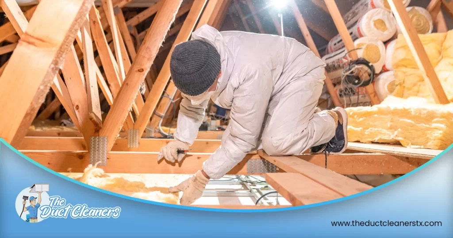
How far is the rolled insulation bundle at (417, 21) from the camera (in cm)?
297.7
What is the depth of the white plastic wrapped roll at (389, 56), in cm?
309.8
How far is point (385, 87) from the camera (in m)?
3.107
